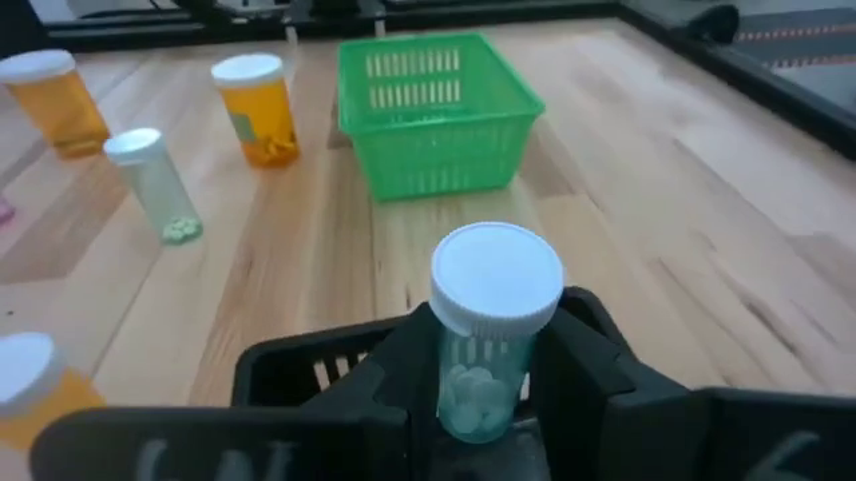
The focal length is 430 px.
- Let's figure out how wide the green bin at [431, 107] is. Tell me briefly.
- Around 11.4 cm across.
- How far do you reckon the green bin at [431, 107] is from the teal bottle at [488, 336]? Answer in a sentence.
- I get 30.9 cm.
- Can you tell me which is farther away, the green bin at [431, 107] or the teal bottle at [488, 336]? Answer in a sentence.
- The green bin is further.
